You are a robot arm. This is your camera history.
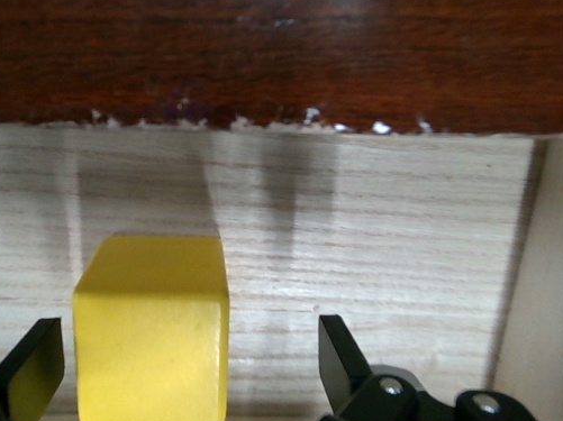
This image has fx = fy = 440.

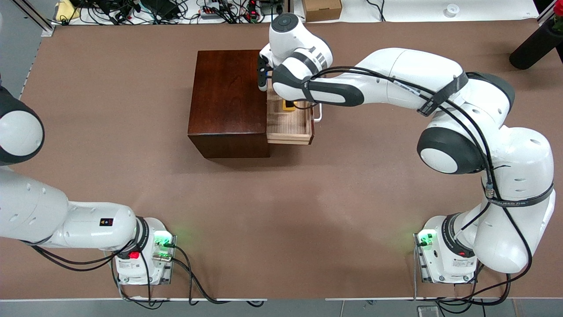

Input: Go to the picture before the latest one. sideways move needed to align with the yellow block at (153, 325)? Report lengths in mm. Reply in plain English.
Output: 10 mm to the left, roughly.
